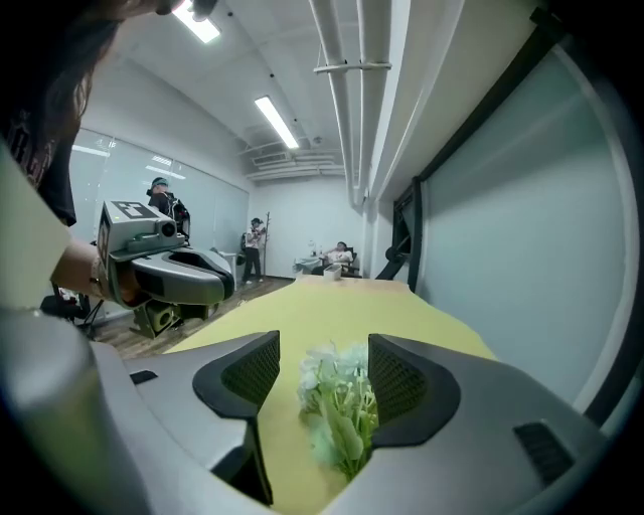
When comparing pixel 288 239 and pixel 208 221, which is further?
pixel 288 239

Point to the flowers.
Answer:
[337,399]

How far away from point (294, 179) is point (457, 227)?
3772 millimetres

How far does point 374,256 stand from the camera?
2585mm

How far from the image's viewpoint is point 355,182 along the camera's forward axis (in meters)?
2.62

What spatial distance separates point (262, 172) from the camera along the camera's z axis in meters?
3.37

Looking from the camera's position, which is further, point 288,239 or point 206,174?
point 288,239

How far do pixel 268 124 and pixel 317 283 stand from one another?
3.30 metres

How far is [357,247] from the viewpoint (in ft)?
11.79

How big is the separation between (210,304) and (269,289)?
336.2 cm

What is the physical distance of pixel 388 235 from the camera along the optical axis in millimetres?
2504

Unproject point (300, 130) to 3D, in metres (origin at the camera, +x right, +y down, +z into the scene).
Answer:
(-0.467, -2.630, 2.588)

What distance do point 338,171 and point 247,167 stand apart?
243.7 centimetres

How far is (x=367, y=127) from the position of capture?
1.03 meters

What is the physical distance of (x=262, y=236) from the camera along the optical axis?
143.94 inches

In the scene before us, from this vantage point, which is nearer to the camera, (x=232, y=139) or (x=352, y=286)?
(x=352, y=286)

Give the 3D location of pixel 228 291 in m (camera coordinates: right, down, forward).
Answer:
(-0.084, 0.031, 0.121)

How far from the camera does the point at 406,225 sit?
2415 millimetres
